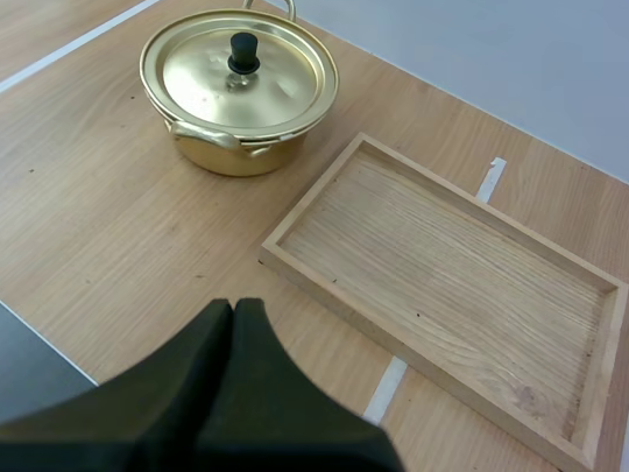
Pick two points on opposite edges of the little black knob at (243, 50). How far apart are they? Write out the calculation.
Physical size ≈ 3.4 cm
Edge pixels: (243, 32), (243, 75)
Size in pixels = 75 − 32 = 43 px
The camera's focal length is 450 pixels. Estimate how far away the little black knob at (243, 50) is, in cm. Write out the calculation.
Depth = focal length × physical size ÷ size in pixels = 450 × 3.4 ÷ 43 = 35.6 cm
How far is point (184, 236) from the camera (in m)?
0.37
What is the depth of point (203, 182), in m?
0.40
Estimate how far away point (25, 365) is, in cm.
97.3
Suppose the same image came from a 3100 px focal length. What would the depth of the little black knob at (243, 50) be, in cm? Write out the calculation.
Depth = focal length × physical size ÷ size in pixels = 3100 × 3.4 ÷ 43 = 245.1 cm
